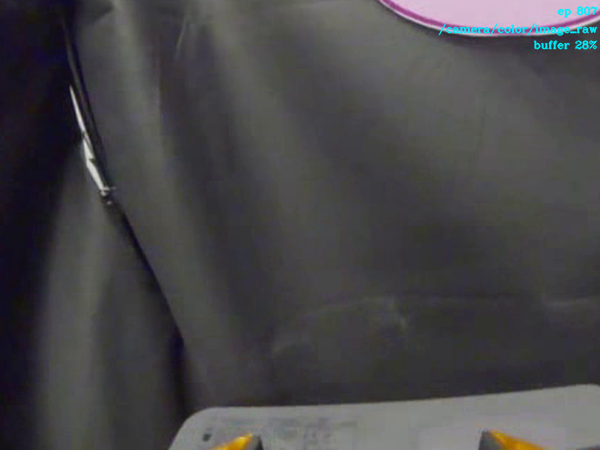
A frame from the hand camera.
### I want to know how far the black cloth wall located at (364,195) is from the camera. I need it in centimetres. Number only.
28.5

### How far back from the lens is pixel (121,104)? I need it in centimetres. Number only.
27.1

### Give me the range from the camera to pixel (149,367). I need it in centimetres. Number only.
33.7

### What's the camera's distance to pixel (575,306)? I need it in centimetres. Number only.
28.2

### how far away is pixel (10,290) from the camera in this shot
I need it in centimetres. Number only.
26.9

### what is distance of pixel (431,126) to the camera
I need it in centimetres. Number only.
26.0

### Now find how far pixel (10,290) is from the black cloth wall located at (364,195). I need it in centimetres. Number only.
25.2

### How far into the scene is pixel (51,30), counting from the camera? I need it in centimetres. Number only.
25.4

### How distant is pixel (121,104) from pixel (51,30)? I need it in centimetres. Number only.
9.0

